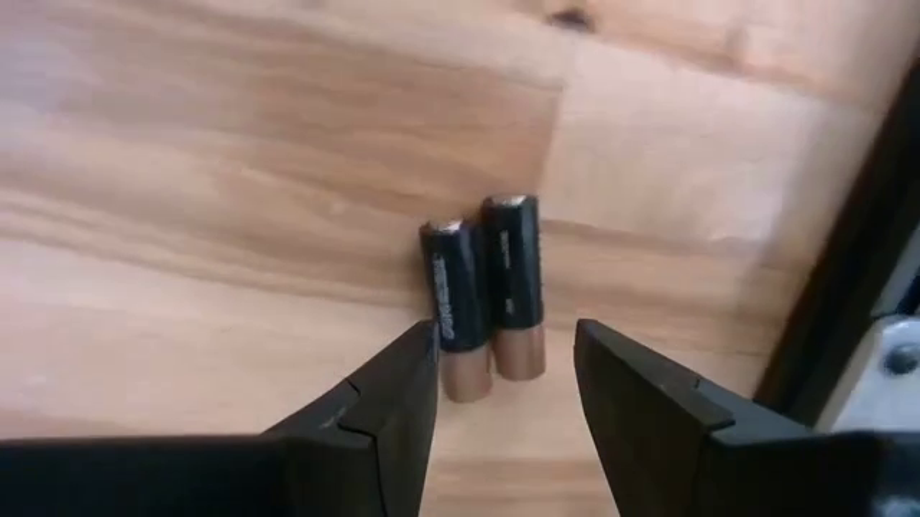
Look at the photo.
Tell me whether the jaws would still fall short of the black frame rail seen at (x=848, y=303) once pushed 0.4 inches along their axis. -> yes
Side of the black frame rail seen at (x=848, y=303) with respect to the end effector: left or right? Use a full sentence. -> Relative to the gripper, the black frame rail seen at (x=848, y=303) is on the right.
